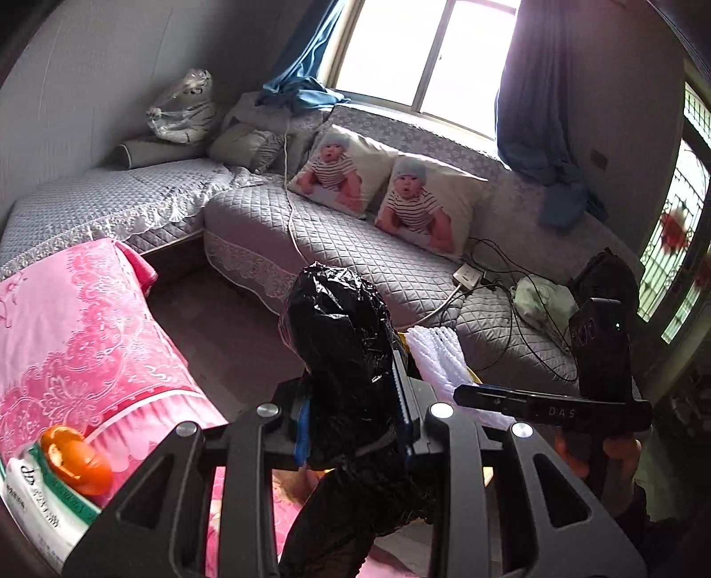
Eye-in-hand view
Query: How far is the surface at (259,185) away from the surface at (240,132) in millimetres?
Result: approximately 555 mm
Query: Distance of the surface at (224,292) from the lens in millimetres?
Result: approximately 1128 mm
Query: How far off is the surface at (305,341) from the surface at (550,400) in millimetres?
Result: approximately 160 mm
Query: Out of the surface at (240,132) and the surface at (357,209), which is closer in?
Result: the surface at (357,209)
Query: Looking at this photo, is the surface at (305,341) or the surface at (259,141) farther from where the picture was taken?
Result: the surface at (259,141)
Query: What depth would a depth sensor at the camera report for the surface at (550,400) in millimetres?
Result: approximately 135 mm
